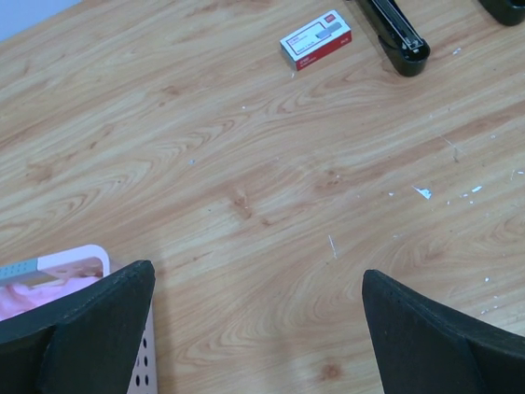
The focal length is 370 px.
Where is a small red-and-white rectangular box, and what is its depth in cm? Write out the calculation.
Pixel: (327, 33)
Edge pixels: (287, 56), (345, 23)
Size in the image = √((345 − 287)² + (56 − 23)²) = 67 px
True size ≈ 7.1 cm
Depth = focal length × true size ÷ size in the image = 370 × 7.1 ÷ 67 = 39.2 cm
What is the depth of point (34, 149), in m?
0.456
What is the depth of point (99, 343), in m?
0.102
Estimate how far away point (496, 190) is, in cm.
30.7
